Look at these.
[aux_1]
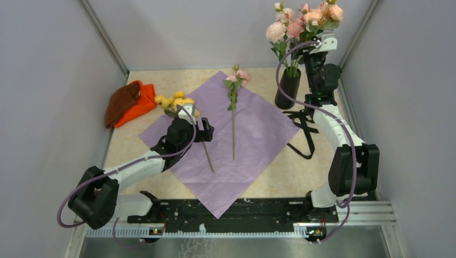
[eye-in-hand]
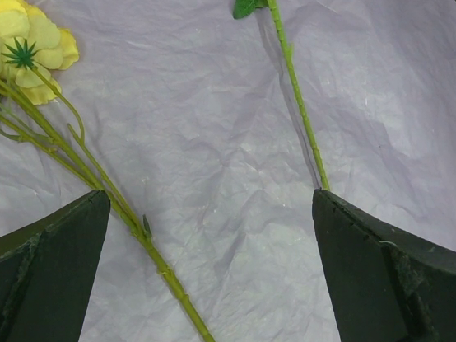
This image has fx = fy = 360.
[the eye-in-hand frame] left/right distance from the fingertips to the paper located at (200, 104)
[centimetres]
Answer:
0.7 cm to the left to line up with the paper located at (200, 104).
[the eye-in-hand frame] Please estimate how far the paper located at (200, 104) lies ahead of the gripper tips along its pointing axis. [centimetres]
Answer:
12.5 cm.
